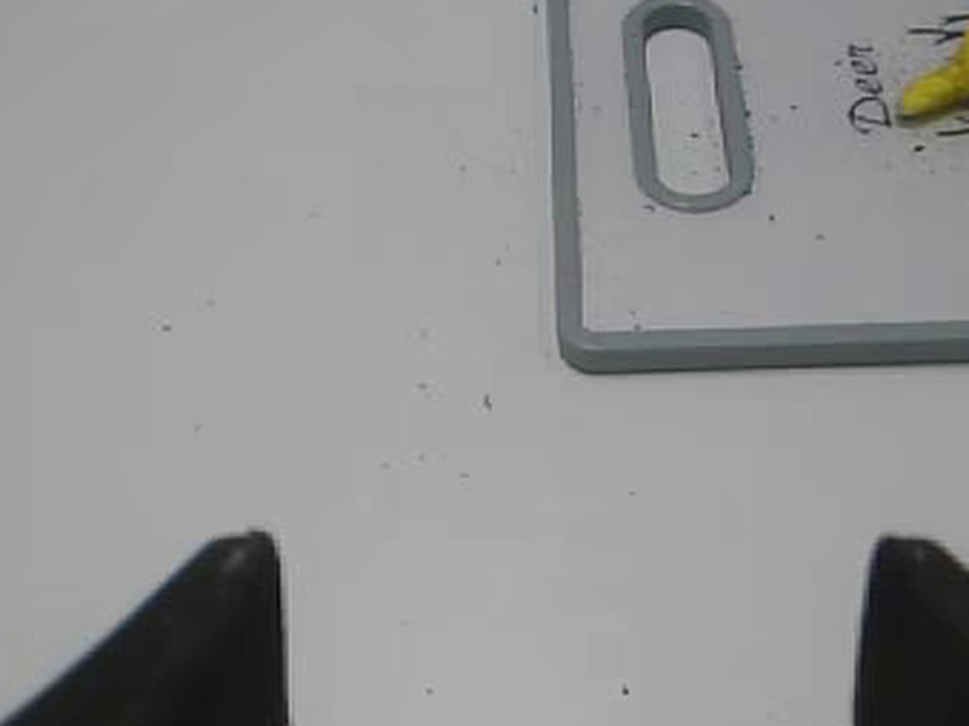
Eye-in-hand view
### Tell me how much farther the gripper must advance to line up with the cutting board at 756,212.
0.334 meters from the fingertips.

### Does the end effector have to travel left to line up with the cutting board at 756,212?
nope

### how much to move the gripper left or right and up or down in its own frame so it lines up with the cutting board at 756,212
Go 0.065 meters to the right and 0.070 meters down.

